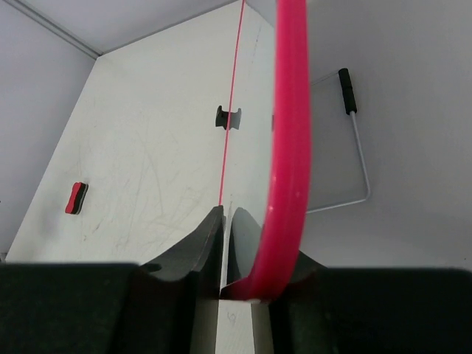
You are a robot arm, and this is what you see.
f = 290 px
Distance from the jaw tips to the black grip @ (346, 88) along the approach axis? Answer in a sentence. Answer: The fingertips would come level with the black grip @ (346, 88) after a forward move of 7.1 in.
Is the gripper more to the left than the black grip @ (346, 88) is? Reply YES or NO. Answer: YES
